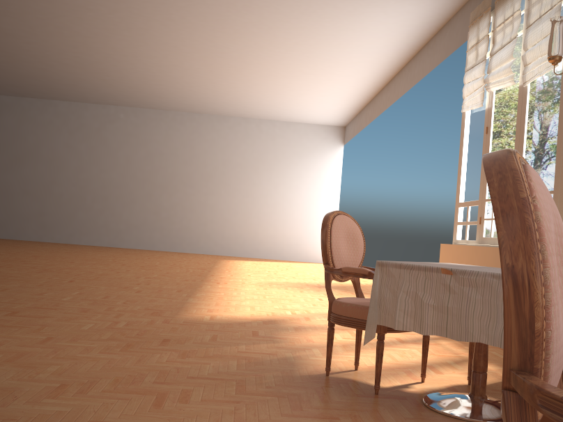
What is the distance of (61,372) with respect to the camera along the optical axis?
3051 mm

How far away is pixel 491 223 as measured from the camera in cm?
646

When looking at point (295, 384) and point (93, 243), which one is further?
point (93, 243)

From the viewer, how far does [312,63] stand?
1167cm

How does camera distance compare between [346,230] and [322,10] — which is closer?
[346,230]

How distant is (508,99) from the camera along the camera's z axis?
20.8ft

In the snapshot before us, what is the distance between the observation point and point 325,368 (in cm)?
360

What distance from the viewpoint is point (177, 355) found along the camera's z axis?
3.65m

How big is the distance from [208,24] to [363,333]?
6.52 metres

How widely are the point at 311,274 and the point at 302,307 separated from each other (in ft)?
19.3

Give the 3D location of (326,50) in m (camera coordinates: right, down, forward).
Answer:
(0.78, -2.79, 10.77)

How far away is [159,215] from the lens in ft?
57.6

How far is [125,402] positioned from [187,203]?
15.1m

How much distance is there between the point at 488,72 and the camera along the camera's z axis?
6.72 metres

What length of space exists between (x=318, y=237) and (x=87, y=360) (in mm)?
14618

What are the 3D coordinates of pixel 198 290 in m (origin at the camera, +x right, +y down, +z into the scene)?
(-1.01, 0.97, 7.54)

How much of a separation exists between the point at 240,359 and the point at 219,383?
0.61 metres

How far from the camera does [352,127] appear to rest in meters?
16.6

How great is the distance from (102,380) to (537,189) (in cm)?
256

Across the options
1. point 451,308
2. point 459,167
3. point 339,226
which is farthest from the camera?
point 459,167

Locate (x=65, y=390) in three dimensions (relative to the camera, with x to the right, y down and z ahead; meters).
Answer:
(-0.96, 0.80, 2.74)

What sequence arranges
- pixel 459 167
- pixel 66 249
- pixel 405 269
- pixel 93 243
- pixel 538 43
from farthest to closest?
pixel 93 243, pixel 66 249, pixel 459 167, pixel 538 43, pixel 405 269

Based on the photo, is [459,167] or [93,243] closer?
[459,167]
